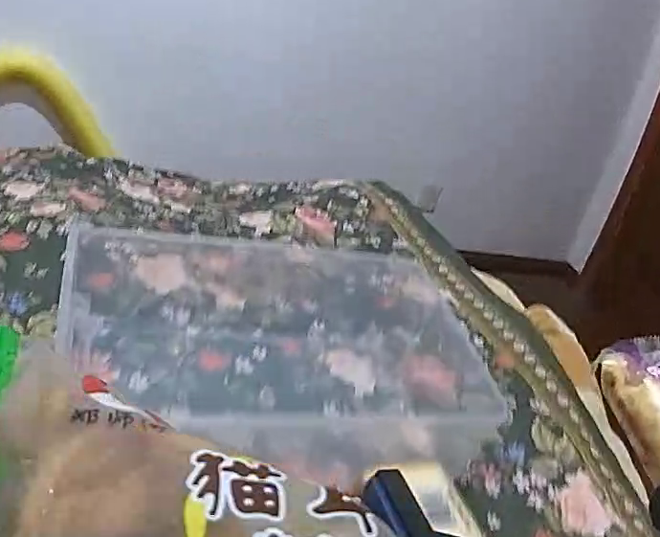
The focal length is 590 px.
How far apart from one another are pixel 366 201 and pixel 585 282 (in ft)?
6.18

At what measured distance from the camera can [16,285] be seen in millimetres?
398

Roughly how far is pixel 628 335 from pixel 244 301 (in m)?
2.10

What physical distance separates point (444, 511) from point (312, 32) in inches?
55.03

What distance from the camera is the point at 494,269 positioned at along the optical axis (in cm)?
220.4

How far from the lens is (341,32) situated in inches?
58.98

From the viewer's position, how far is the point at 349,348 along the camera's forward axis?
45.5 cm

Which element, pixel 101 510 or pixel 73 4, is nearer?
pixel 101 510

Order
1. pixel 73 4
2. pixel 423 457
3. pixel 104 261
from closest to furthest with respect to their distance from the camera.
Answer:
1. pixel 423 457
2. pixel 104 261
3. pixel 73 4

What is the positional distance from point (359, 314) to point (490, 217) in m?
1.75

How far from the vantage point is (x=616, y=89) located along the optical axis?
2000 millimetres

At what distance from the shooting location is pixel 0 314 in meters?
0.36

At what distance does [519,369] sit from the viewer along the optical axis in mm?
493

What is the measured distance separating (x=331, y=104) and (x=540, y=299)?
1.12m

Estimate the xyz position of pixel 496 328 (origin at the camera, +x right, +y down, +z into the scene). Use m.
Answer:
(0.162, 0.054, 0.549)

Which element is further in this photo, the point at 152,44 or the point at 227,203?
the point at 152,44

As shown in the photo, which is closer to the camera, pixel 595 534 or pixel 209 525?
pixel 209 525

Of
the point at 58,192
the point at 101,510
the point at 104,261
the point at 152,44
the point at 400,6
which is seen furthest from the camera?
the point at 400,6

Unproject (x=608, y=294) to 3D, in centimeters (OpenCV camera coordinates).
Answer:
(114.4, 7.7, 221.0)

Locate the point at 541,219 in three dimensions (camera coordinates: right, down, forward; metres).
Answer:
(0.840, -0.204, 2.218)

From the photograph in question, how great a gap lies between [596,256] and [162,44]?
184.0 cm

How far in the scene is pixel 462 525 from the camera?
0.29m

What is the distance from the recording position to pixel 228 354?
15.83 inches
